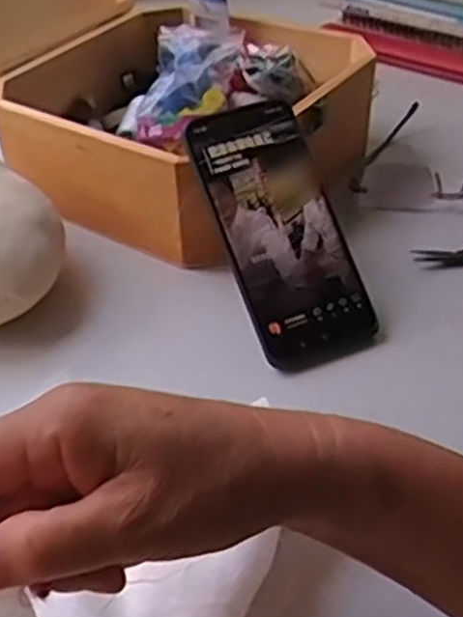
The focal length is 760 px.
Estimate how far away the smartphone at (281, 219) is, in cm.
47.1
